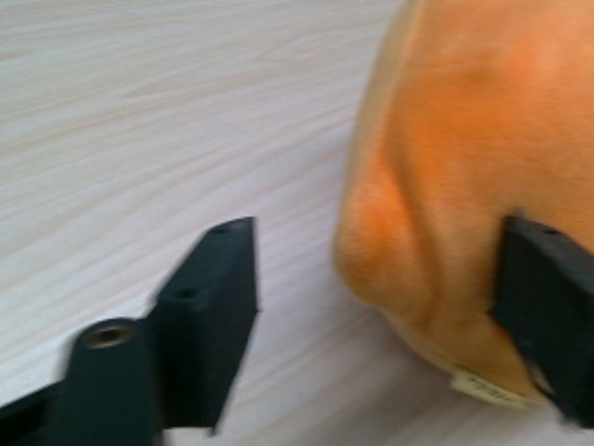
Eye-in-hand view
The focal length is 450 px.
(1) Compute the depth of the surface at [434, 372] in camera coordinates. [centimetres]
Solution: Looks like 15.7 centimetres.
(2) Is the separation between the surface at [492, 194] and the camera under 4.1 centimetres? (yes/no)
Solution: no
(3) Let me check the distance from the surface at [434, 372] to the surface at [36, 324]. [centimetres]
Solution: Looks like 13.9 centimetres.
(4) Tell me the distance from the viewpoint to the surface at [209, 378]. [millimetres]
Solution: Close to 73 millimetres.
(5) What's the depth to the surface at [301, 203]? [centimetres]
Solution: Approximately 20.1 centimetres.
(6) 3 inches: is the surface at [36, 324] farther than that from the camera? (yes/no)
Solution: yes
